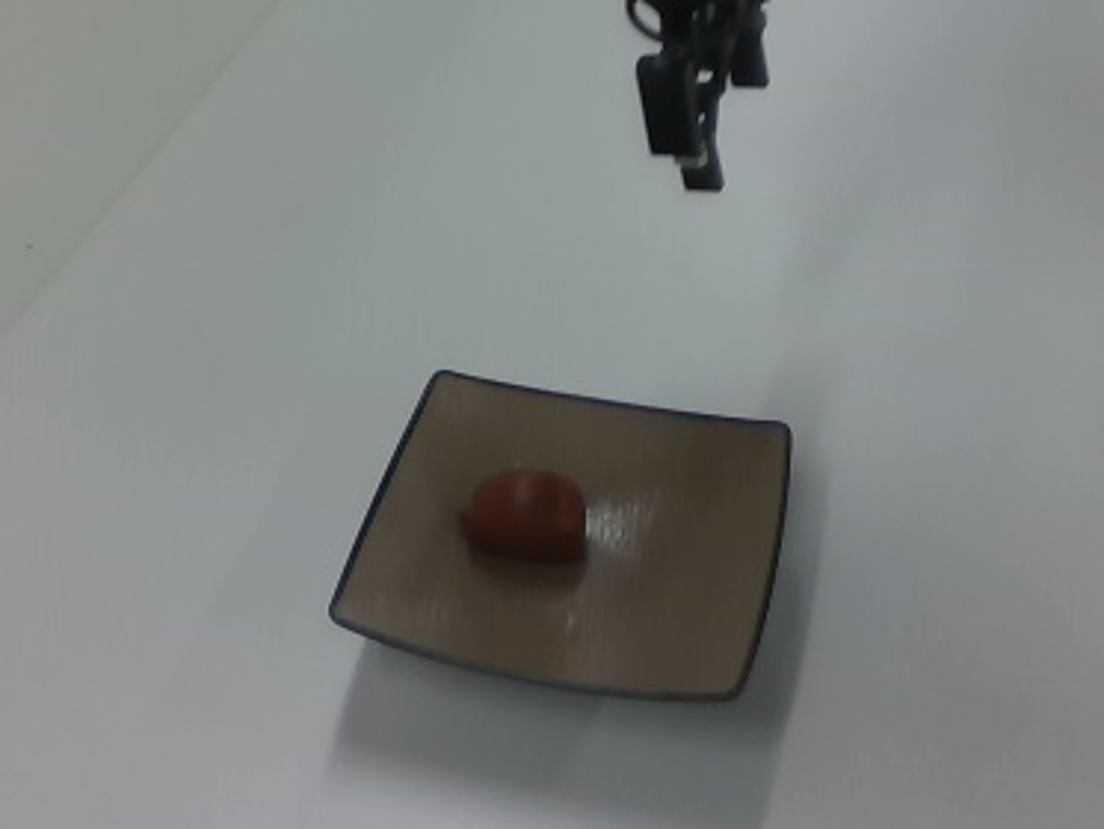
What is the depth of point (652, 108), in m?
0.94
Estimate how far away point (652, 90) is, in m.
0.94
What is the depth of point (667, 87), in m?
0.93
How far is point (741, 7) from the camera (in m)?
0.97
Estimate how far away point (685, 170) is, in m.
0.99
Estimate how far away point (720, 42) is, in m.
0.96
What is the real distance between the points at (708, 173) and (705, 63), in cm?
6.3
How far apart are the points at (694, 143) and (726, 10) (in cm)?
8.2
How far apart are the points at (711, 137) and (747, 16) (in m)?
0.08
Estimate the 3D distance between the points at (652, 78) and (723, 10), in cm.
7.1
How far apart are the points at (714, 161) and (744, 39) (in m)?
0.09
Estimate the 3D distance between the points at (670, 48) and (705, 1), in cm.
3.0
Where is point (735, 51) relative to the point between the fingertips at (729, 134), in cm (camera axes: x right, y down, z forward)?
0.6, -4.9, 1.2
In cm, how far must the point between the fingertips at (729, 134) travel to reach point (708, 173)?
5.5
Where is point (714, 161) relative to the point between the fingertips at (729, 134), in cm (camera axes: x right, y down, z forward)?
-1.8, 1.8, -4.9
